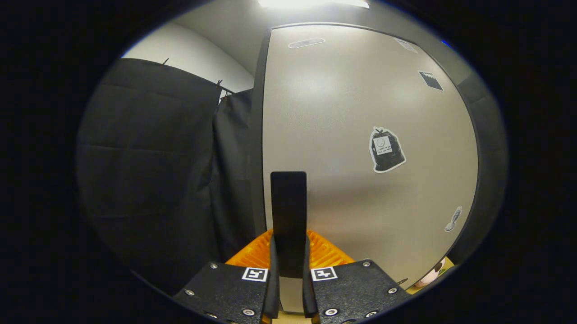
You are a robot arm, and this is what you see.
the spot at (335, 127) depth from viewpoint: 14.9 centimetres
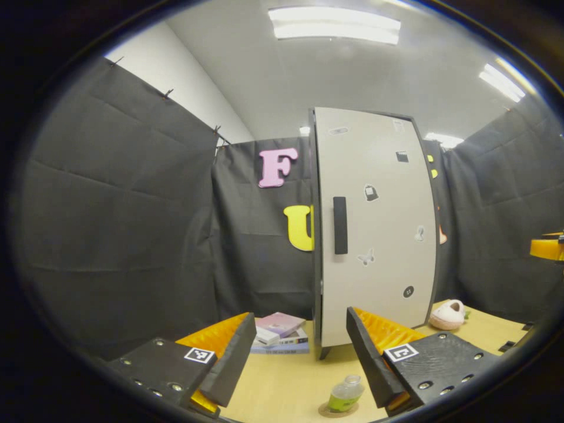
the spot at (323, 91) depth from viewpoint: 221.4 centimetres
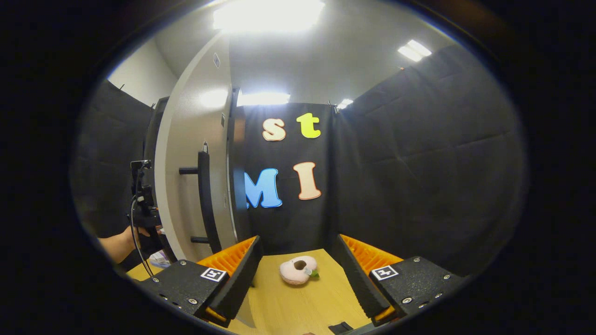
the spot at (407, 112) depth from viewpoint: 62.9 centimetres
